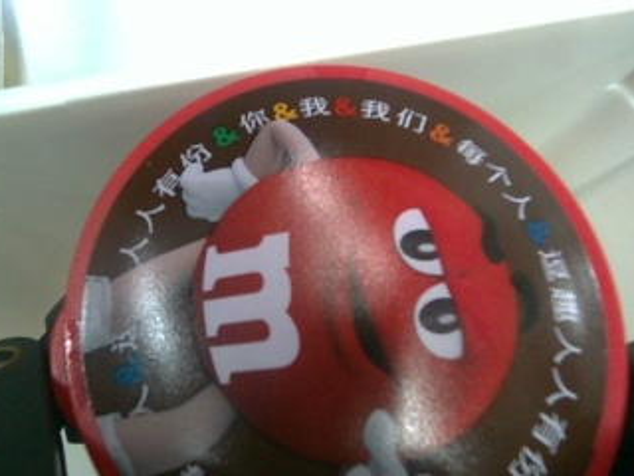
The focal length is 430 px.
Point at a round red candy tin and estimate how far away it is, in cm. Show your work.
Pixel: (341, 314)
Edge pixels: (72, 270), (607, 270)
Span in the image = 607 - 72 = 535 px
True span ≈ 6.0 cm
Distance = focal length * true span / span in the image = 430 * 6.0 / 535 = 4.8 cm
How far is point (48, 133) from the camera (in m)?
0.071
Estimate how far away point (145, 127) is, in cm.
7.6
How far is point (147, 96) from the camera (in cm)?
6.9
